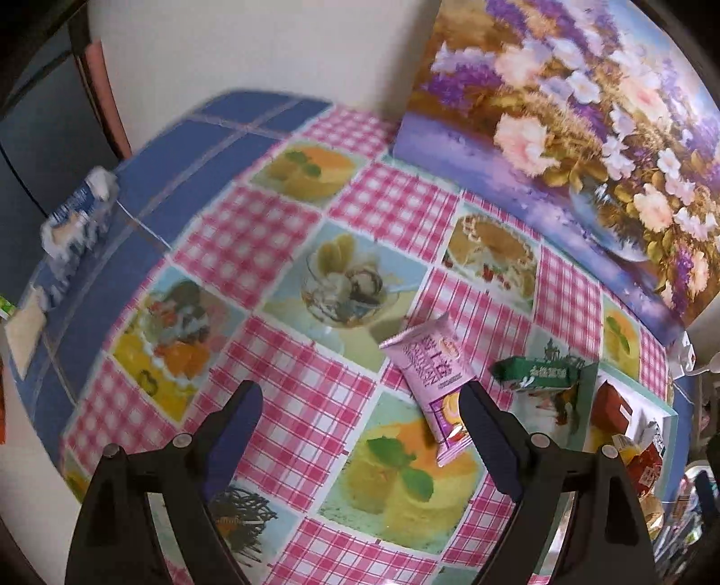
As far as I can tell, the point at column 333, row 402 is 205 mm from the camera.
As far as I can tell, the point at column 521, row 183 is 273 mm from the camera.
As far as I can tell, the point at column 415, row 279 is 255 mm from the camera.
As far as I can tell, the point at column 197, row 132 is 345 mm from the camera.
As far as I can tell, the point at column 424, row 460 is 191 mm from the camera.
